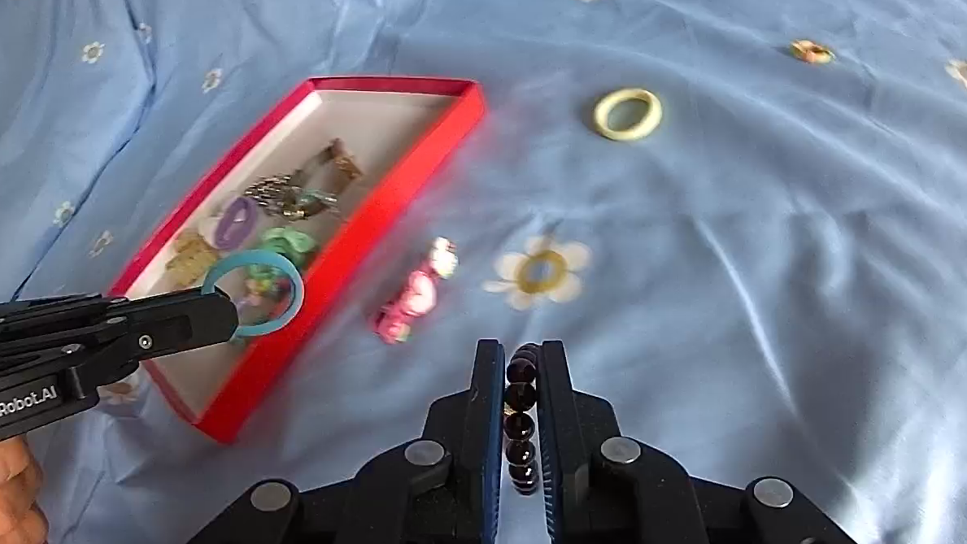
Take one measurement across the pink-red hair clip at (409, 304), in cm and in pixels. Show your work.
Real size: about 5.9 cm
Opposite edges: (382, 339), (454, 249)
Size in the image = sqrt((454 - 382)^2 + (339 - 249)^2) = 115 px
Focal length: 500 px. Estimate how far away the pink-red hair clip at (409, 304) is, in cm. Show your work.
Depth = focal length * real size / size in the image = 500 * 5.9 / 115 = 25.7 cm
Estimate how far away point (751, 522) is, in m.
0.061
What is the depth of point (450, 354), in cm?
21.9
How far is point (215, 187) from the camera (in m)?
0.388
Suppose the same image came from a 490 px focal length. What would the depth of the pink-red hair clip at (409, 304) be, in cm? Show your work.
Depth = focal length * real size / size in the image = 490 * 5.9 / 115 = 25.1 cm
